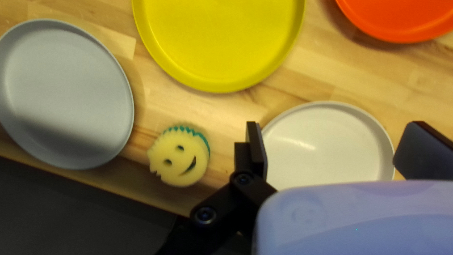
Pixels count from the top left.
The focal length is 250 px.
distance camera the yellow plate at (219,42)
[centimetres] ~39.6 cm
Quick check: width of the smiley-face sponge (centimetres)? ~9.9 cm
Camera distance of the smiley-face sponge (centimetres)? ~42.1 cm
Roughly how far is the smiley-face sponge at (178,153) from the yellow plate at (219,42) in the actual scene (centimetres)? ~19.0 cm
